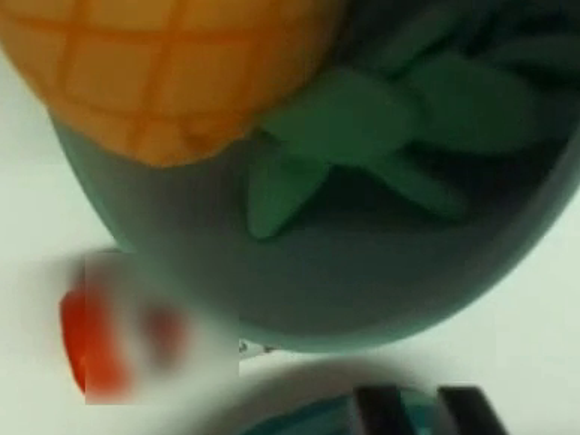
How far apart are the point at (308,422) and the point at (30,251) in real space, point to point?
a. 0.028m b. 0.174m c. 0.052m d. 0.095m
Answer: d
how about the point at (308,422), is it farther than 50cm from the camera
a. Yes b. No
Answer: b
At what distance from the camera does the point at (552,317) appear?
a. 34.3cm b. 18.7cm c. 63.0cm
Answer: a
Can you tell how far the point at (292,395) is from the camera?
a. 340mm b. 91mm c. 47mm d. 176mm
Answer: a
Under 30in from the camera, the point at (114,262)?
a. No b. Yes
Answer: b
